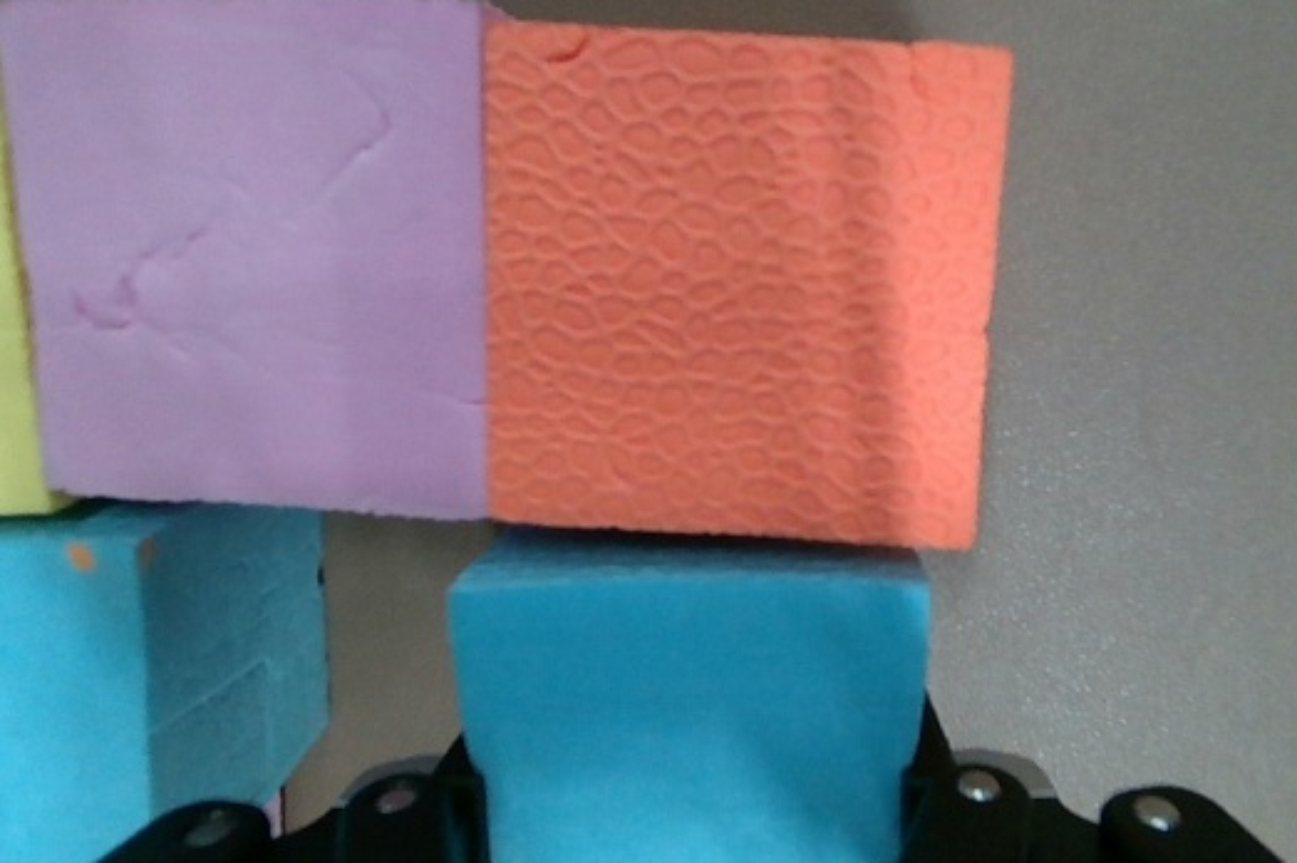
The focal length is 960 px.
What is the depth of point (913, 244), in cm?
10.7
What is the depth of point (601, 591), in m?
0.115
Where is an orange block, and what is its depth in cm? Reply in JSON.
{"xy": [740, 226], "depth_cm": 10.9}
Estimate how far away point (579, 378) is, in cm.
11.3
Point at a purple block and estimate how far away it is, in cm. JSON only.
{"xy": [251, 192], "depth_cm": 11.4}
